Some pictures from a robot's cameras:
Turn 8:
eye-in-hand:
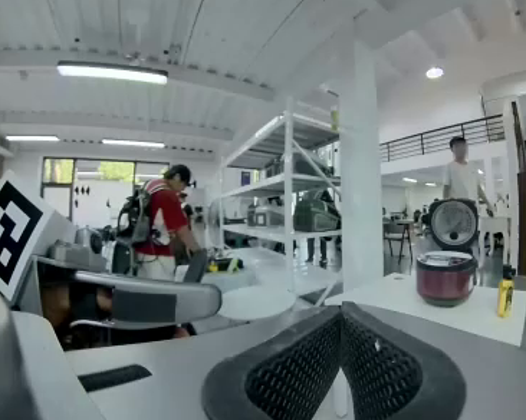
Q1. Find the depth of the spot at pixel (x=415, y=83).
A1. Roughly 16.4 feet

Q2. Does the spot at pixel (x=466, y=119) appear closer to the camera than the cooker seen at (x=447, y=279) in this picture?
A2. No

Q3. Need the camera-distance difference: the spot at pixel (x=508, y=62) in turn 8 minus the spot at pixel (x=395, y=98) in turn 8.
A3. Roughly -10.9 feet

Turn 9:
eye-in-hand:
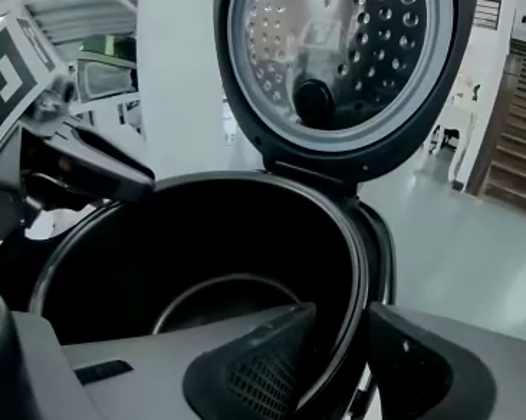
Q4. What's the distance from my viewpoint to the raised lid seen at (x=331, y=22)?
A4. Roughly 0.5 feet

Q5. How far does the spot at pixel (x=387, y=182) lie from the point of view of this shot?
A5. Roughly 5.9 feet

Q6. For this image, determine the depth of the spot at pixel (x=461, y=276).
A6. Roughly 2.9 feet

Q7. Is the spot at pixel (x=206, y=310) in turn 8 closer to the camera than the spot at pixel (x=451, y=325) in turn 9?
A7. No

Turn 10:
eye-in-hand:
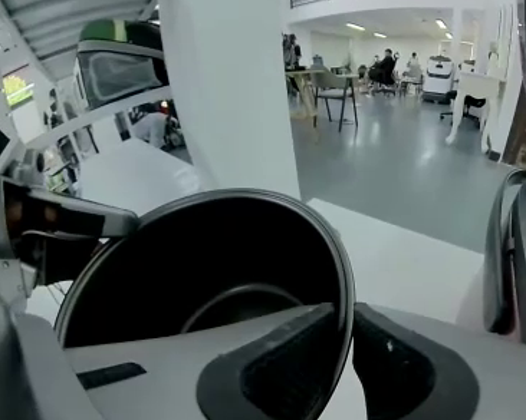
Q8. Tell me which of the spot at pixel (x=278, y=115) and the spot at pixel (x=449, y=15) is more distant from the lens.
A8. The spot at pixel (x=449, y=15)

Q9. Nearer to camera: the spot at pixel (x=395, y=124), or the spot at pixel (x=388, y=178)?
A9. The spot at pixel (x=388, y=178)

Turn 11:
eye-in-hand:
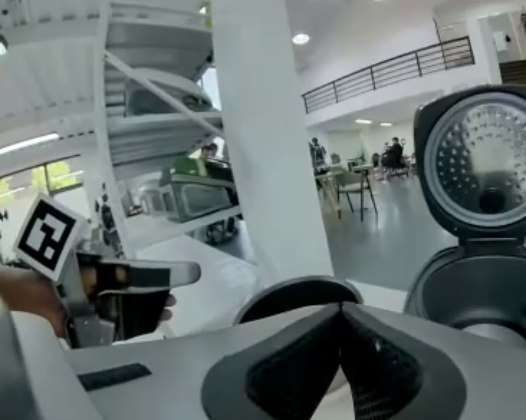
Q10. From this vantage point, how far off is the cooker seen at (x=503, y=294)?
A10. Roughly 0.7 feet

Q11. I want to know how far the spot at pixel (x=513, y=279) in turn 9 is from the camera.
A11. Roughly 2.3 feet

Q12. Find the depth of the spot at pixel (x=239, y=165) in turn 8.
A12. Roughly 9.5 feet

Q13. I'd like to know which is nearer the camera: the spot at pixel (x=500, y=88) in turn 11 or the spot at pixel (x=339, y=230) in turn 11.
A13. The spot at pixel (x=500, y=88) in turn 11

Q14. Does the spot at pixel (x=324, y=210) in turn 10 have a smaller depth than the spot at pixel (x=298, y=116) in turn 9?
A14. No

